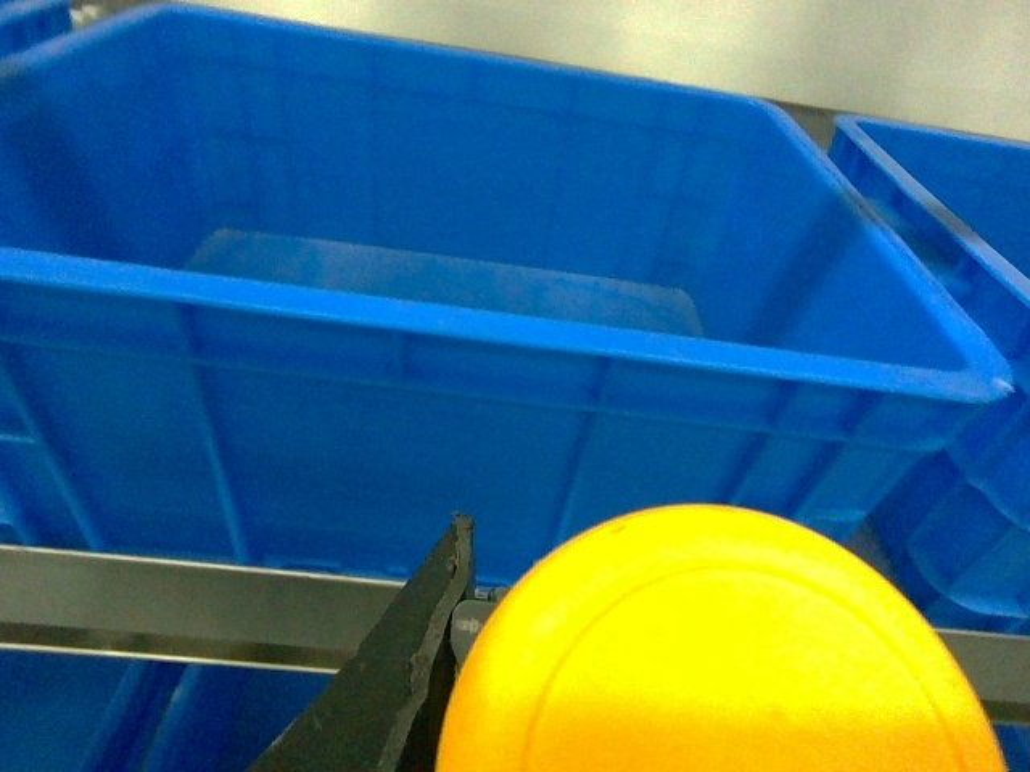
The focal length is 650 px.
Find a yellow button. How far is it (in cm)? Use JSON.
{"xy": [716, 650], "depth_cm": 6.6}
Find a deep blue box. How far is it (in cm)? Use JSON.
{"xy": [485, 328], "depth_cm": 19.7}
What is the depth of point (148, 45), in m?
0.402
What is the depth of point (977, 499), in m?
0.290
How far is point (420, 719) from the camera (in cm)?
6.6
